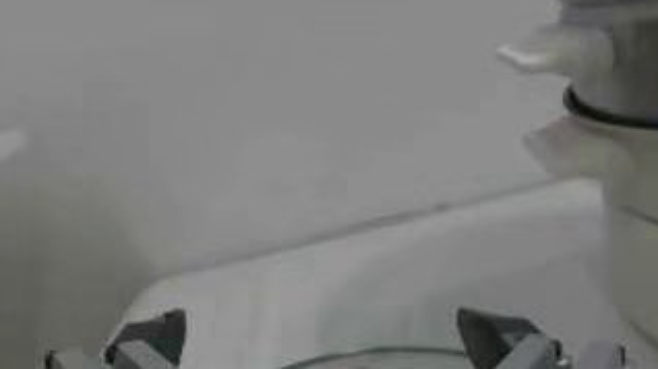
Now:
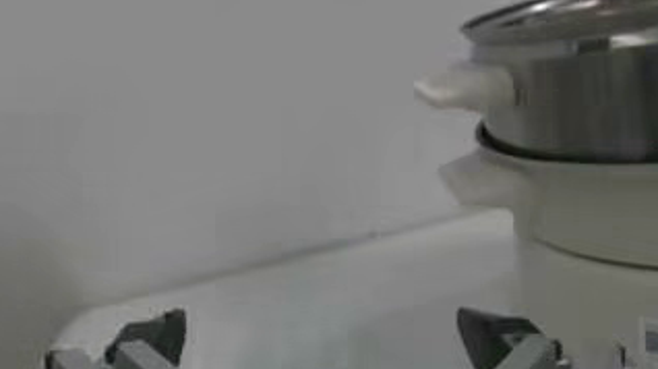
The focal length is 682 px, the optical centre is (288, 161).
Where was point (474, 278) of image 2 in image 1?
[555, 254]
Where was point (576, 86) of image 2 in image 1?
out of view
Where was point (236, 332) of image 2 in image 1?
[307, 305]
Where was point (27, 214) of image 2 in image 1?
[97, 187]
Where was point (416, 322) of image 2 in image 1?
[494, 297]
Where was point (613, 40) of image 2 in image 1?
out of view
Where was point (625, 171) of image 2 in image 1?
out of view
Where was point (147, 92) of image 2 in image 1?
[213, 63]
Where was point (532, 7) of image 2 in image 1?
out of view
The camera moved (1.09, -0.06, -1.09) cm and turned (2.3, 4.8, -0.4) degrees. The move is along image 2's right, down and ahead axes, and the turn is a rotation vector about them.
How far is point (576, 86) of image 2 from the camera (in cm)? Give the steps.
Match in image 1: out of view, so can't triangulate
Estimated depth ≈ 33.1 cm
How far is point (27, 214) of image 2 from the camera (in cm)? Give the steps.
Match in image 1: (97, 187)
Lens distortion: small
Corrected for the turn = (97, 187) rotated by (-2.3, -4.8, 0.4) degrees = (33, 214)
Disparity in x = 33 − 27 = 6 px, too small to triangulate
Estimated depth ≈ 75.2 cm
